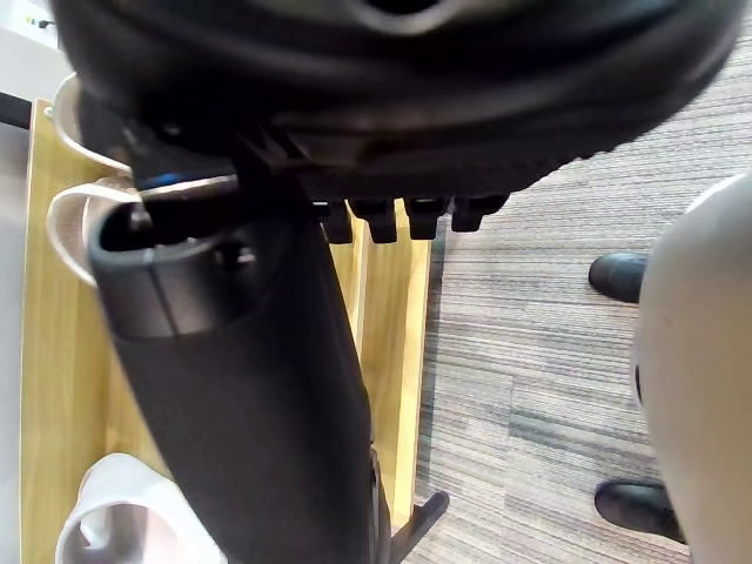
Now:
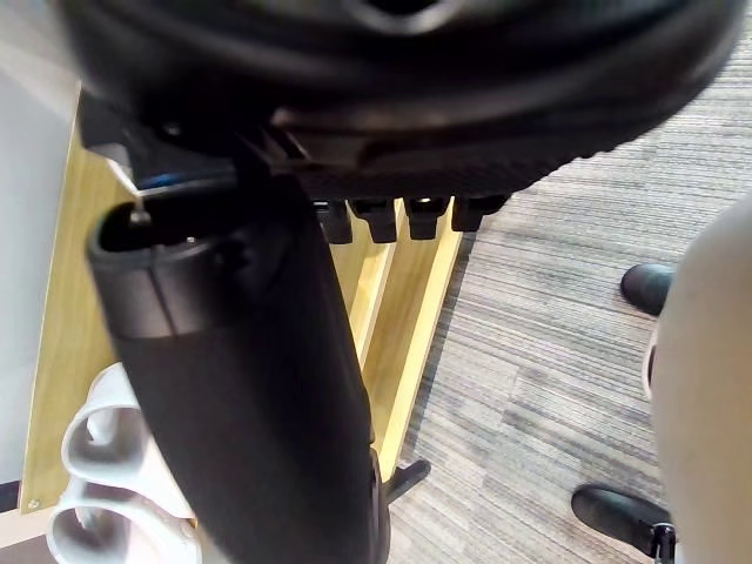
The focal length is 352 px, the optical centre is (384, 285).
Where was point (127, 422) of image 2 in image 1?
[122, 520]
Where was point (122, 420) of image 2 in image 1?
[117, 519]
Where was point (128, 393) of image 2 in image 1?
[117, 489]
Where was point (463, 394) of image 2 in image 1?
[465, 414]
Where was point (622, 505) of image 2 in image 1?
[645, 497]
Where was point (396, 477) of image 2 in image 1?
[415, 517]
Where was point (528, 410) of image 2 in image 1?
[531, 418]
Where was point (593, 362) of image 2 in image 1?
[582, 357]
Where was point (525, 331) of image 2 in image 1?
[511, 340]
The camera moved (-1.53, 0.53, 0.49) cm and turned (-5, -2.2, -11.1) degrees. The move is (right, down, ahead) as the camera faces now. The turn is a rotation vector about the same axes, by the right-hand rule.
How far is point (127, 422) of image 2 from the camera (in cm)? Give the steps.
Same point in image 1: (122, 520)
Lens distortion: small
Corrected for the turn = (122, 520) rotated by (5, 2.2, 11.1) degrees = (119, 424)
Shift in x = 119 - 127 = -8 px, too small to triangulate
Depth by eye ~ 30.6 cm
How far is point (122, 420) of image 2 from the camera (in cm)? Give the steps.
Same point in image 1: (117, 519)
Lens distortion: small
Corrected for the turn = (117, 519) rotated by (5, 2.2, 11.1) degrees = (115, 422)
Shift in x = 115 - 122 = -7 px, too small to triangulate
Depth by eye ~ 30.3 cm
